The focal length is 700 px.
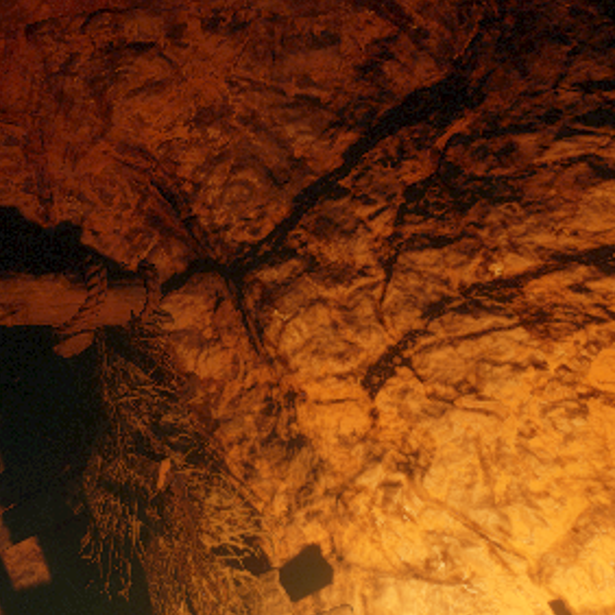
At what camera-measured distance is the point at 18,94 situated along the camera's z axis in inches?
122

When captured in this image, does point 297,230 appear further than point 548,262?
Yes

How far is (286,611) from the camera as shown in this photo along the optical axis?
13.2 feet

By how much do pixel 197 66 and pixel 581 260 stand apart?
6.84 feet

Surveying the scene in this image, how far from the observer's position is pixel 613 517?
364cm

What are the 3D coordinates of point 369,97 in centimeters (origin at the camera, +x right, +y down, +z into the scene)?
(34, -119, 384)

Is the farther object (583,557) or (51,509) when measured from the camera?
(51,509)

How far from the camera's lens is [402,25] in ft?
12.0

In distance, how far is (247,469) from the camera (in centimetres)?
433

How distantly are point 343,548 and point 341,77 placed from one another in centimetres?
264

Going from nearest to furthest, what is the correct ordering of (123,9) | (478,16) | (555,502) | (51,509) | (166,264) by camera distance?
(123,9)
(478,16)
(555,502)
(166,264)
(51,509)

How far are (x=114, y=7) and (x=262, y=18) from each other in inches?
31.4

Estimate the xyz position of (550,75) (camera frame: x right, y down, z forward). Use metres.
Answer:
(1.13, -1.11, 3.29)

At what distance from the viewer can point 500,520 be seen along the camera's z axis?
3887mm

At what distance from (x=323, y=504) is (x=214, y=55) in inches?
101

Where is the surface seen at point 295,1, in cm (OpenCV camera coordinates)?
(-7, -159, 345)

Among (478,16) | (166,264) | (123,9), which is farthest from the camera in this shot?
(166,264)

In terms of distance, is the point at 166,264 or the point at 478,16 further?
the point at 166,264

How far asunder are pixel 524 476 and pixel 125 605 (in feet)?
8.54

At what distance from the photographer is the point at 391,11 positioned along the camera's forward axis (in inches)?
144

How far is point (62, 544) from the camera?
17.0ft

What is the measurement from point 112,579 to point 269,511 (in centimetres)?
123

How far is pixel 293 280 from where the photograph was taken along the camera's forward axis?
389 centimetres
